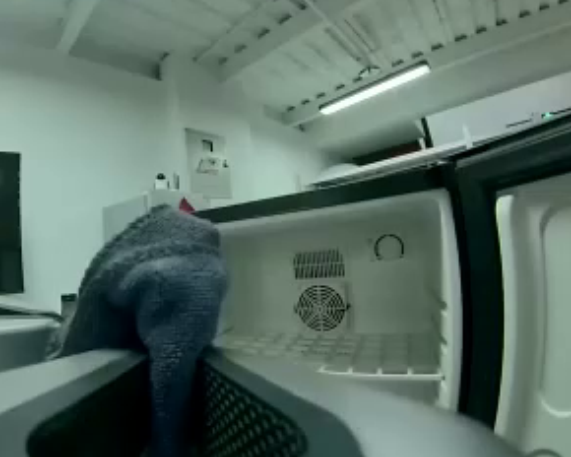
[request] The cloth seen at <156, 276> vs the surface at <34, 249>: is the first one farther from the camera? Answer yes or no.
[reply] no
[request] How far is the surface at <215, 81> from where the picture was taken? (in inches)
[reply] 107 inches
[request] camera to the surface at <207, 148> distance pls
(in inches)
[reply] 98 inches
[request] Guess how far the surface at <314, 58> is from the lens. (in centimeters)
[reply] 294 centimeters
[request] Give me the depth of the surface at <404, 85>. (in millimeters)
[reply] 3548 millimeters
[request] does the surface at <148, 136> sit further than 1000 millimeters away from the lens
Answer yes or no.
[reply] yes
